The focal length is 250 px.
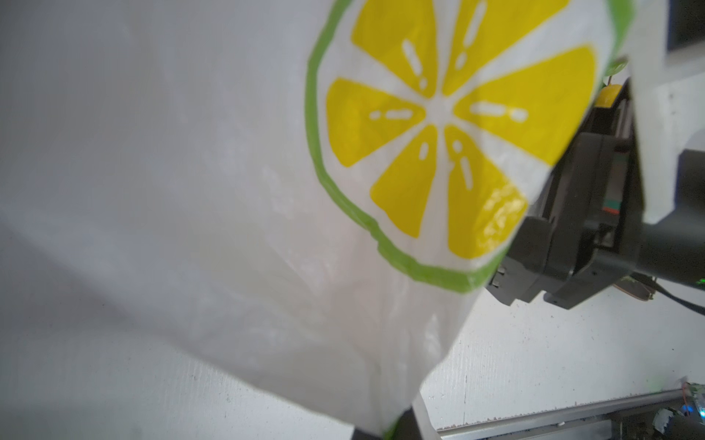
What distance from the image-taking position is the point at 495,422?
25.3 cm

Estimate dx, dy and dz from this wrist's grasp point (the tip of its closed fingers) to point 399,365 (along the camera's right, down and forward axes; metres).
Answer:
(0.011, -0.001, 0.009)

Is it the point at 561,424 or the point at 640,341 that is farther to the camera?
the point at 640,341

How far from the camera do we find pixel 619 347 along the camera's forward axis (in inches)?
12.87

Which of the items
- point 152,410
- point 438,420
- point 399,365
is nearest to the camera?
point 399,365

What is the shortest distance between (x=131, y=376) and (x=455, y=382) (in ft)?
0.823

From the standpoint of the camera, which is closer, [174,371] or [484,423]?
[174,371]

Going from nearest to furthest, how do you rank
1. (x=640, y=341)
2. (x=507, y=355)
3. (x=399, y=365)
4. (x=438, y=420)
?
(x=399, y=365) → (x=438, y=420) → (x=507, y=355) → (x=640, y=341)

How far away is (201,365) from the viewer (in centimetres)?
17.0

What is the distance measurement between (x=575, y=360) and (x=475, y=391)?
149 millimetres

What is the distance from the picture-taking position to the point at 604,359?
31.6 cm

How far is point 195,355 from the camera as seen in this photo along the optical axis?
0.169 metres

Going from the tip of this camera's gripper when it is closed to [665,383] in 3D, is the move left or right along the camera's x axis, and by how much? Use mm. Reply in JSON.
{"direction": "right", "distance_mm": 427}

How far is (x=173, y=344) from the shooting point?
0.165 meters

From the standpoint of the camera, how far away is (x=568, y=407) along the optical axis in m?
0.291

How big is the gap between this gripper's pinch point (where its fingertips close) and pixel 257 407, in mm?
138

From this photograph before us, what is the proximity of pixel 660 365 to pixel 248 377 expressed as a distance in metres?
0.543

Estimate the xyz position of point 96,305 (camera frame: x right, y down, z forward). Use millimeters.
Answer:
(-173, 39, 153)

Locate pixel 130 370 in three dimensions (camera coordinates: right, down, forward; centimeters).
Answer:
(-15.6, 7.9, 15.7)

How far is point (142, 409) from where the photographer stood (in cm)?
15.8

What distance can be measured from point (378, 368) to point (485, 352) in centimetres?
20.8

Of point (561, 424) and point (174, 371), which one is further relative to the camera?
point (561, 424)

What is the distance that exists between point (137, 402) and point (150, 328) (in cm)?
4.3

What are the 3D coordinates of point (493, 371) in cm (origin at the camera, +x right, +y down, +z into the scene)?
(12.0, 12.9, 25.6)

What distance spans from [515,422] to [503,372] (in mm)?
53

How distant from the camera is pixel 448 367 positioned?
0.779 ft
